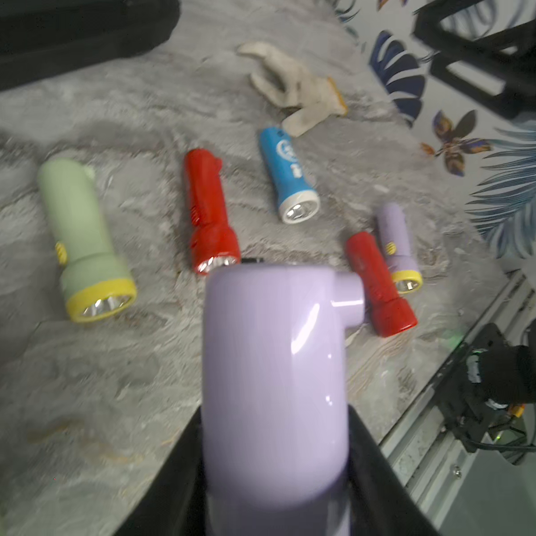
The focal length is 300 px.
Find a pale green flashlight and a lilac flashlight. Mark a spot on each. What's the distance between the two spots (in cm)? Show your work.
Pale green flashlight: pixel (98, 287), depth: about 20.6 cm
Lilac flashlight: pixel (396, 246), depth: about 39.3 cm
Gap across the image: about 28.0 cm
Depth gap = 39.3 - 20.6 = 18.7 cm
Straight-line distance = sqrt(gap across the image^2 + depth gap^2) = sqrt(28.0^2 + 18.7^2) = 33.7 cm
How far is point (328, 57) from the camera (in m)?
0.577
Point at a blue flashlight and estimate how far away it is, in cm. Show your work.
Location: (298, 196)
Opposite edges: (276, 127), (303, 221)
Apparent span = sqrt((303 - 276)^2 + (221 - 127)^2) = 98 px
True span: about 11.7 cm
Distance = focal length * true span / apparent span = 300 * 11.7 / 98 = 35.8 cm
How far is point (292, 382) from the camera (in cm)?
6.6
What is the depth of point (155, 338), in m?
0.249
